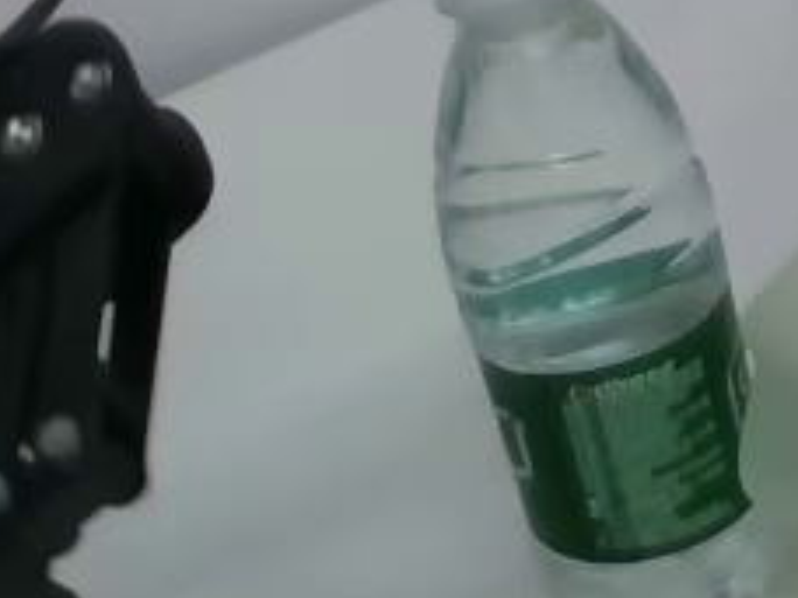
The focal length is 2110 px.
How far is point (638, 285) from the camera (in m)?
0.45
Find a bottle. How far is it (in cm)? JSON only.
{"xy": [568, 176], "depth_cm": 43.8}
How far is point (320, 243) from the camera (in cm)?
71.9
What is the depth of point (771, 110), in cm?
70.5
